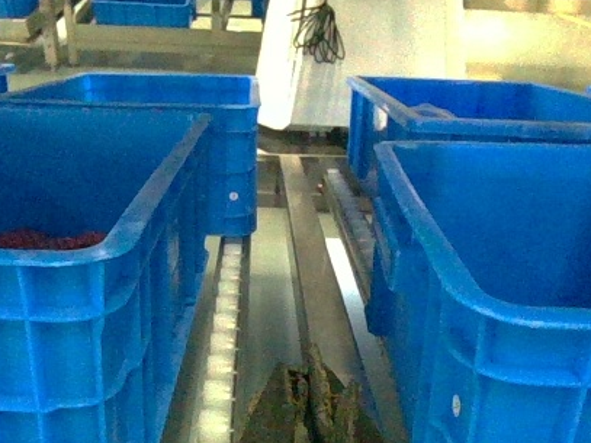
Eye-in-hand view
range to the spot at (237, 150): 69 cm
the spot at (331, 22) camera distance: 132 cm
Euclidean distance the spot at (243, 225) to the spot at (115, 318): 46 cm
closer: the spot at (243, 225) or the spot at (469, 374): the spot at (469, 374)
